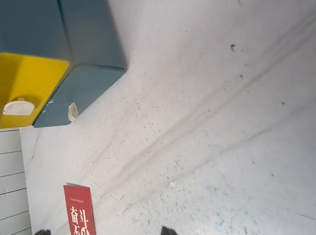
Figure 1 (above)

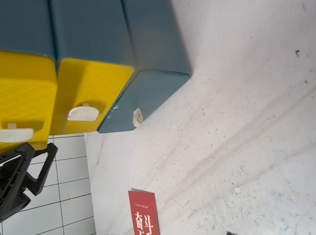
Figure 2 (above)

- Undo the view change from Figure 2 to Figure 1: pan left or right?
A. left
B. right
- A. left
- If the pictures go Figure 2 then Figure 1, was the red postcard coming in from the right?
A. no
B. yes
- B. yes
